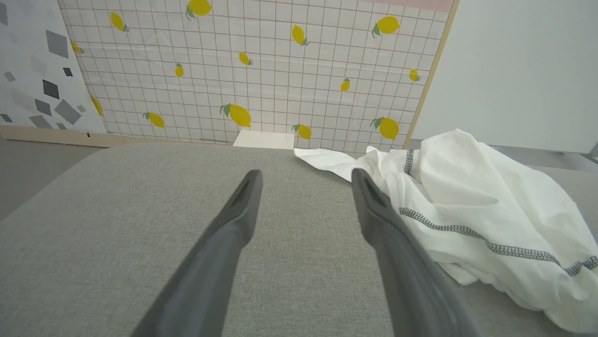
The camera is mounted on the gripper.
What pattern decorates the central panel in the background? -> The panel bears yellow lemons with green leaves over a grid of thin lines on a white ground.
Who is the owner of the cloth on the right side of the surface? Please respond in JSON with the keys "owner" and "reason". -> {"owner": null, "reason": "The photo does not show who owns the cloth."}
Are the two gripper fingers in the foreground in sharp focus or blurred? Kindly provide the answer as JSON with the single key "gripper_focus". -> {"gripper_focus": "blurred"}
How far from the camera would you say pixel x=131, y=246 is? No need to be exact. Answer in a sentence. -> Pixel x=131, y=246 sits about 231 millimetres away.
